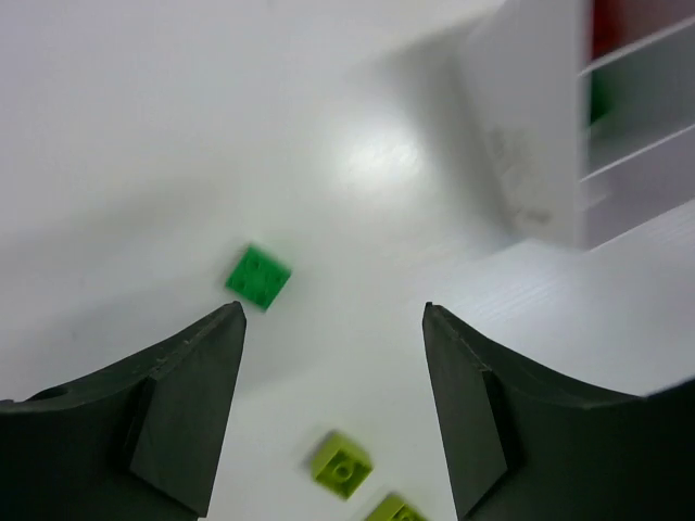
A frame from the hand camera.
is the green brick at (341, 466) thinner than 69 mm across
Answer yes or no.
yes
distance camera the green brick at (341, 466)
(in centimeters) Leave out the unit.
29.4
